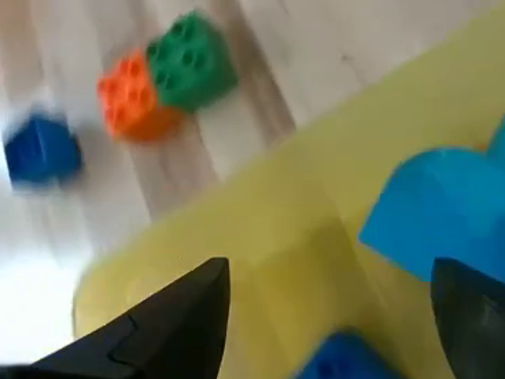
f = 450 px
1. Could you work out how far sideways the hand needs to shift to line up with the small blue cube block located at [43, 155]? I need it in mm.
The lateral shift required before the jaws line up with the small blue cube block located at [43, 155] is 143 millimetres to the left.
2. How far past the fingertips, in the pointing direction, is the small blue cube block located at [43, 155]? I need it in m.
The fingertips would come level with the small blue cube block located at [43, 155] after a forward move of 0.130 metres.
